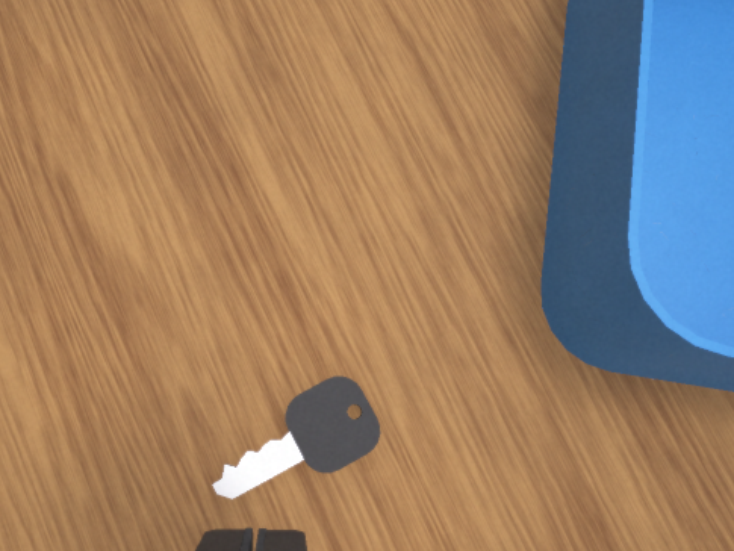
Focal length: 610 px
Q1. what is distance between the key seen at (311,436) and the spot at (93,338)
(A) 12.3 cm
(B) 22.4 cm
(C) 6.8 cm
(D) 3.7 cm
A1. (C)

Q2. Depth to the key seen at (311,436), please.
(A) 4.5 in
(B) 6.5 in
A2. (B)

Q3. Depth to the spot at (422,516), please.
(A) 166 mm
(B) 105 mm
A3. (A)

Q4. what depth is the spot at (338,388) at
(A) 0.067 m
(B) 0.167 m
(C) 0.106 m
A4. (B)

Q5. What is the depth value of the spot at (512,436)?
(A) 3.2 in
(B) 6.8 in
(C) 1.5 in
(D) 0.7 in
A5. (B)

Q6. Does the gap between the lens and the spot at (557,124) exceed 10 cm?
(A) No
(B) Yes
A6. (B)

